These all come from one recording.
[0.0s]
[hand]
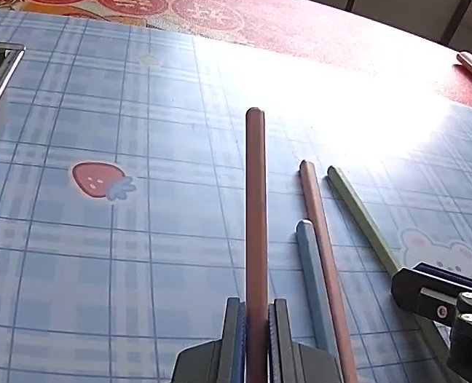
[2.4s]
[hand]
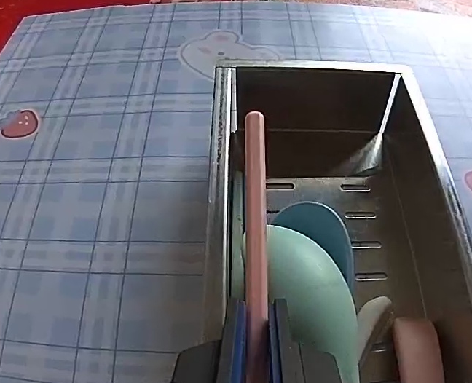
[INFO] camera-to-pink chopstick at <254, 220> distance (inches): 5.2
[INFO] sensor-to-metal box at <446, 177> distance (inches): 6.5
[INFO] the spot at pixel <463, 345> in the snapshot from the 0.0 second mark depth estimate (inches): 4.7
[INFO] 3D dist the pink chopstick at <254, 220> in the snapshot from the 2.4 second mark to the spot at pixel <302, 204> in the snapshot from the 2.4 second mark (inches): 1.9
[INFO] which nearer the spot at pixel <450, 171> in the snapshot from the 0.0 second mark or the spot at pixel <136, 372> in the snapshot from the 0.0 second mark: spot at pixel <136, 372> in the snapshot from the 0.0 second mark
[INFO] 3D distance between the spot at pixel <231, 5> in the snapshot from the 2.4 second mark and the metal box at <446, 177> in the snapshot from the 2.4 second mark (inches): 8.9
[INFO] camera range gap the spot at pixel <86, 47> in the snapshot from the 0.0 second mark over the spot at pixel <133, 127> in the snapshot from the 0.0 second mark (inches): 2.0
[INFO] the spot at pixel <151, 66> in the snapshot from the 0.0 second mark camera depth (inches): 11.5
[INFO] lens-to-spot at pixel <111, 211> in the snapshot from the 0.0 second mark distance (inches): 7.5
